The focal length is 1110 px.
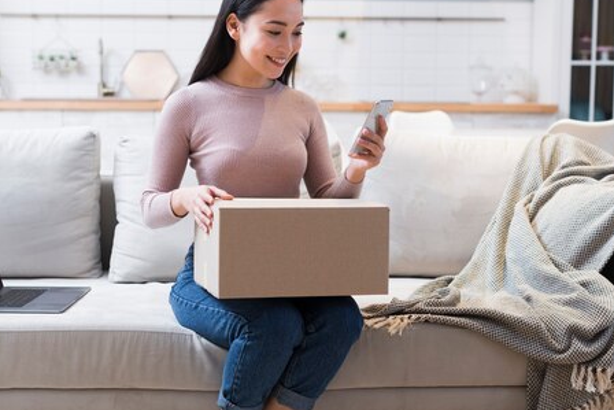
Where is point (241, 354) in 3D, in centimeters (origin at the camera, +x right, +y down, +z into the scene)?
(-14, 31, 230)

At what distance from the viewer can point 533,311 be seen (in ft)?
8.27

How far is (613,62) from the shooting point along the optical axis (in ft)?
19.7

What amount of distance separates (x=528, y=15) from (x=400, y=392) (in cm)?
424

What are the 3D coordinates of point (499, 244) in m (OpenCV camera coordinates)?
(0.50, 0.10, 2.88)

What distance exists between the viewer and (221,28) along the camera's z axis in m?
2.53

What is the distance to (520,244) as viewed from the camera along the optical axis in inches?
110

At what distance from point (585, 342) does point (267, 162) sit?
2.68 feet

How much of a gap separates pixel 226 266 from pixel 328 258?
21 centimetres

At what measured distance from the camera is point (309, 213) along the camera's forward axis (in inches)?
87.8

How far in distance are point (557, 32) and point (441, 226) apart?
3120mm

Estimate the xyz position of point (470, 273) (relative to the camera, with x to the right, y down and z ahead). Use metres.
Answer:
(0.43, 0.18, 2.92)

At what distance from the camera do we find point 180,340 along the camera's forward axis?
2.44 metres

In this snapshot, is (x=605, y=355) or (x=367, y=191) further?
(x=367, y=191)

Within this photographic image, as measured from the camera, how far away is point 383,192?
126 inches

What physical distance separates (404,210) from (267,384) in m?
0.98

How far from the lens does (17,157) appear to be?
312cm

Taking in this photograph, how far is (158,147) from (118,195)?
26.5 inches

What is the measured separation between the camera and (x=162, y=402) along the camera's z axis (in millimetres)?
2467

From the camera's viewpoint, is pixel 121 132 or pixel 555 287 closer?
pixel 555 287

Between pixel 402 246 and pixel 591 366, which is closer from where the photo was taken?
pixel 591 366

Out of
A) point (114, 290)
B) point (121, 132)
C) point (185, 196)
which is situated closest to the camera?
point (185, 196)

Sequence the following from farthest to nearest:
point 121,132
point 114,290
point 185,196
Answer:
point 121,132 > point 114,290 > point 185,196
